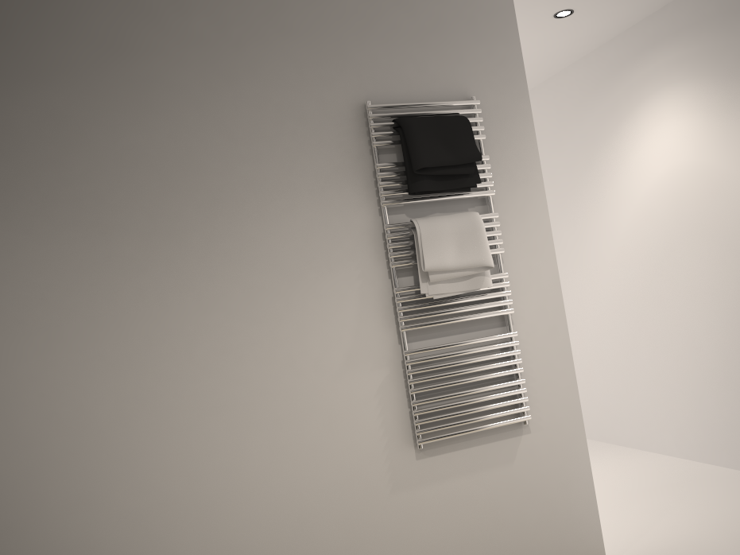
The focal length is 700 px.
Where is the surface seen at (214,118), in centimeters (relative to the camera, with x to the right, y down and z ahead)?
(-54, -55, 244)

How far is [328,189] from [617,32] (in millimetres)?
2521

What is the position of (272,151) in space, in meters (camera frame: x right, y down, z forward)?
(-0.35, -0.45, 2.50)

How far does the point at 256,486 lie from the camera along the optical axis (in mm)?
2379

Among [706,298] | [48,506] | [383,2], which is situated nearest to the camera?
[48,506]

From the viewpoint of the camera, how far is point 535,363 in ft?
9.08

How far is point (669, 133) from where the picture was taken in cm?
390

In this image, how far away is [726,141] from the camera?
140 inches

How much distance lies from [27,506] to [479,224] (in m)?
1.77

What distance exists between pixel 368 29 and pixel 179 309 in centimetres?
126

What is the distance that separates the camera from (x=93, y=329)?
88.7 inches

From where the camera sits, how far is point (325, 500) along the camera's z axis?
8.04 feet

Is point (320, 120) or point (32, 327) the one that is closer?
point (32, 327)

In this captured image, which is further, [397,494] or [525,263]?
[525,263]

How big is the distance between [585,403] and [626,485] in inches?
47.0

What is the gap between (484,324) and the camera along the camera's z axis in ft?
8.89

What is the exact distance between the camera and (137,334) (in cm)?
230

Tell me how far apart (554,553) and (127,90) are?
2.30 meters

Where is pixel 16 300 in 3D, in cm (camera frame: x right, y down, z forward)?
(-109, 7, 219)

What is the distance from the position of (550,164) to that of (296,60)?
2876 millimetres

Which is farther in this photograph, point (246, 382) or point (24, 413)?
point (246, 382)

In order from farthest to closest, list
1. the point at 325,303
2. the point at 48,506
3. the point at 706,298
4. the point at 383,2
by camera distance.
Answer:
the point at 706,298, the point at 383,2, the point at 325,303, the point at 48,506

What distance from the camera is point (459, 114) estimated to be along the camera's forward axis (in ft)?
8.89
